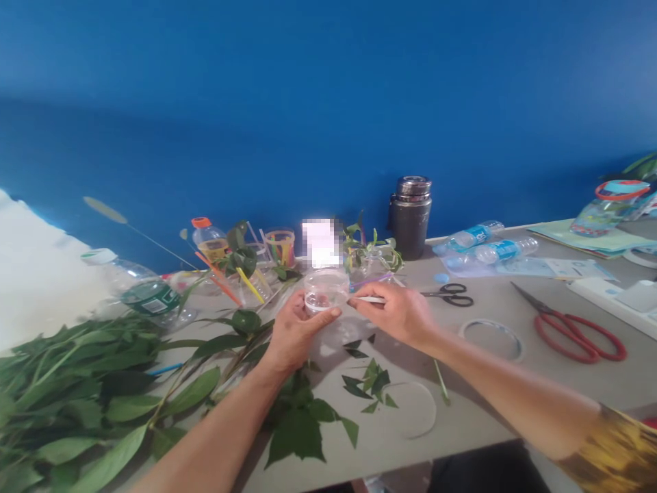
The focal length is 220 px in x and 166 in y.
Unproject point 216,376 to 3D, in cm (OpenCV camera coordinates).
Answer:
(-16.9, 26.4, 35.6)

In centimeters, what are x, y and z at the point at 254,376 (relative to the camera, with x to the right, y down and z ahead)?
(-8.4, 20.0, 26.3)

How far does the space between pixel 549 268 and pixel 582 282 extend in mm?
82

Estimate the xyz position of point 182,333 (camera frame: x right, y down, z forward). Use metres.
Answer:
(-0.271, 0.217, 0.444)

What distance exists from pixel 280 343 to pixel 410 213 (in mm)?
389

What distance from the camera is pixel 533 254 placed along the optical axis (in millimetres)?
498

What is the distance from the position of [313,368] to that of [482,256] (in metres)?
0.490

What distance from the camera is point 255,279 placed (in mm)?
444

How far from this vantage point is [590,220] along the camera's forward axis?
0.512 meters

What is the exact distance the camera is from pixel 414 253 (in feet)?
1.777

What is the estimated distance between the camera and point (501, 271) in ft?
1.534

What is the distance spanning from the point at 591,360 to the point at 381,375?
304mm

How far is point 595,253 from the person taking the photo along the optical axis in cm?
46.7

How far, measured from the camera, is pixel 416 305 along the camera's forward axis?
0.261 m

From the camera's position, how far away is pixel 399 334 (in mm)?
256

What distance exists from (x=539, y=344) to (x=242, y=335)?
486 millimetres

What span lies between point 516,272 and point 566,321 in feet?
0.521

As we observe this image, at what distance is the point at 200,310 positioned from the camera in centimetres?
49.4
